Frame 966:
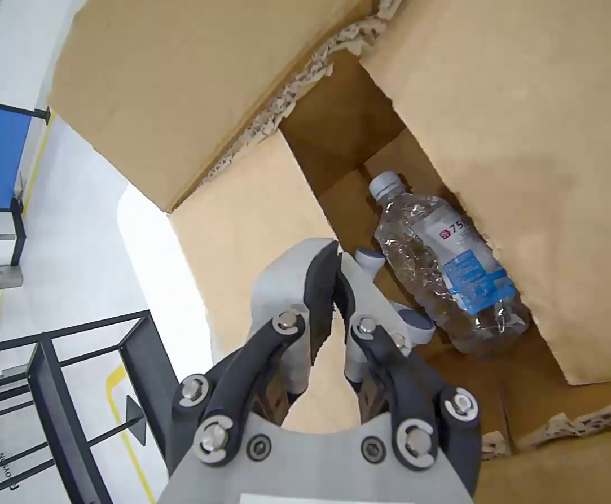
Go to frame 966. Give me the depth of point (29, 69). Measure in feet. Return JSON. {"result_ft": 6.8}
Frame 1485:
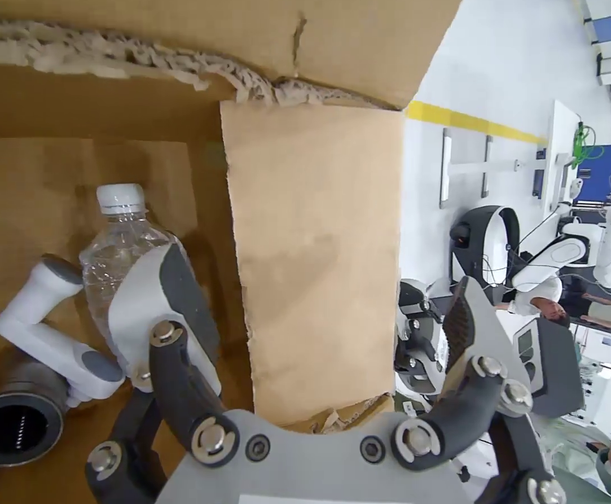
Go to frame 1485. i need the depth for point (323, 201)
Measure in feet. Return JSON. {"result_ft": 0.6}
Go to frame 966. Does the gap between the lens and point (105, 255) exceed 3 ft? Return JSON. {"result": true}
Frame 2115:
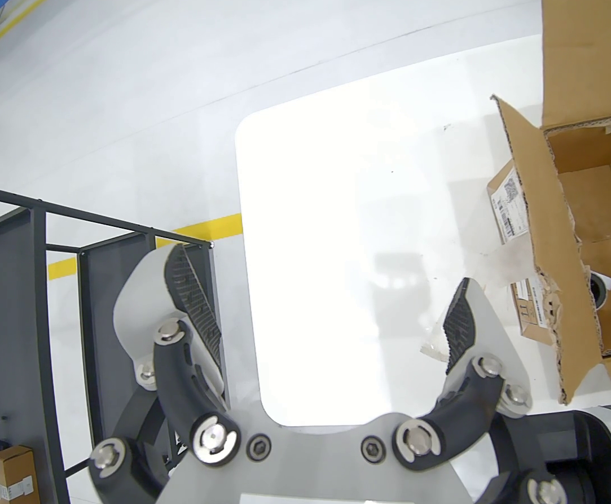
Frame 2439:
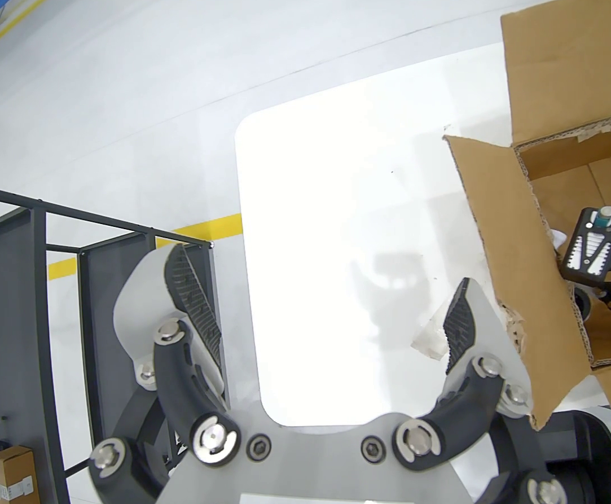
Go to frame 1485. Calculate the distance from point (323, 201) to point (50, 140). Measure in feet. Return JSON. {"result_ft": 0.7}
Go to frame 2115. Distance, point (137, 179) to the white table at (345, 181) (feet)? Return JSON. {"result_ft": 4.6}
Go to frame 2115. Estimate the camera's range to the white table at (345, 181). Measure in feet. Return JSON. {"result_ft": 1.6}
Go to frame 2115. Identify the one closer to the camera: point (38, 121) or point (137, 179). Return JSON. {"result": "point (137, 179)"}
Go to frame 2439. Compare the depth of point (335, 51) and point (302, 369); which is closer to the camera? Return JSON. {"result": "point (302, 369)"}
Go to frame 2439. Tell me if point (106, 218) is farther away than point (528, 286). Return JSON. {"result": true}
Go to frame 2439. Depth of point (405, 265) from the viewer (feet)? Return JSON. {"result_ft": 1.4}
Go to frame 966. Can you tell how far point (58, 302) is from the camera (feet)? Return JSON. {"result_ft": 8.4}
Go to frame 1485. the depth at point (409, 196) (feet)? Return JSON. {"result_ft": 5.1}
